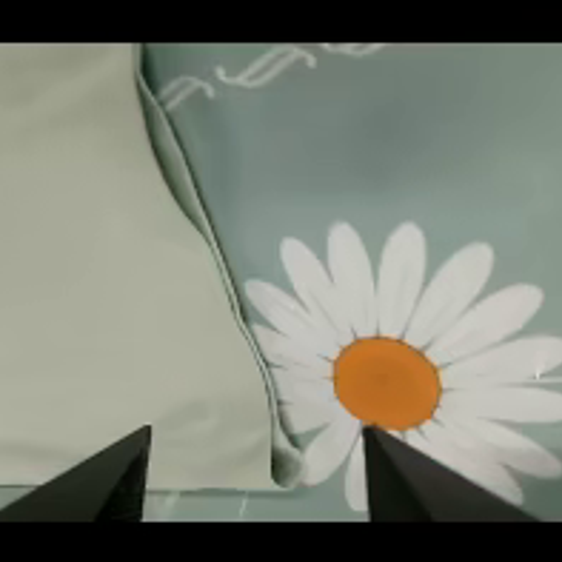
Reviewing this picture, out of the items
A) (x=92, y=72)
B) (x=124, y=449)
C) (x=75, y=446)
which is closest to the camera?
(x=124, y=449)

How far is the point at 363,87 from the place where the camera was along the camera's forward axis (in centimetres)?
19.6

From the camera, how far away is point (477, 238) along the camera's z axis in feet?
0.65

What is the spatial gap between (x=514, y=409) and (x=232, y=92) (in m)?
0.14

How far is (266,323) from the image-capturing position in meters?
0.24

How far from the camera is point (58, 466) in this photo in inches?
12.82

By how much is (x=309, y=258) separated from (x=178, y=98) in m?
0.07

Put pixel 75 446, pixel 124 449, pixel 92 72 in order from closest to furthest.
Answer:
pixel 124 449 → pixel 92 72 → pixel 75 446

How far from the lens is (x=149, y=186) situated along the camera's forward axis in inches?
9.31

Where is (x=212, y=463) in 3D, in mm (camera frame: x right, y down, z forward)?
(-30, 79, 279)

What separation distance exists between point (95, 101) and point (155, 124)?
1.00 inches

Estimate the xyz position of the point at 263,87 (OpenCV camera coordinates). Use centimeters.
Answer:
(-0.5, -6.0, 20.7)

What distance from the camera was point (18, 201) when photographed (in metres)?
0.26

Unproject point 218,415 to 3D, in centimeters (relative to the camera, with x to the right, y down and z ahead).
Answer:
(-2.6, 5.5, 26.6)

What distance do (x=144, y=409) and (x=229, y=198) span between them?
4.34 inches

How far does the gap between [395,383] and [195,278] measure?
3.23 inches

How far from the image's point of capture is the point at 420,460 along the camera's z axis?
16.6 centimetres

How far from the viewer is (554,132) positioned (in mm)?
181

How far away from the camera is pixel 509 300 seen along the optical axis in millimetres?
202

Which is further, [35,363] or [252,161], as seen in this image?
[35,363]

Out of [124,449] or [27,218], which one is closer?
[124,449]

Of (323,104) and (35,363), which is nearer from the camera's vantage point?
(323,104)

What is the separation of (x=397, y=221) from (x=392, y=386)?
0.06 m
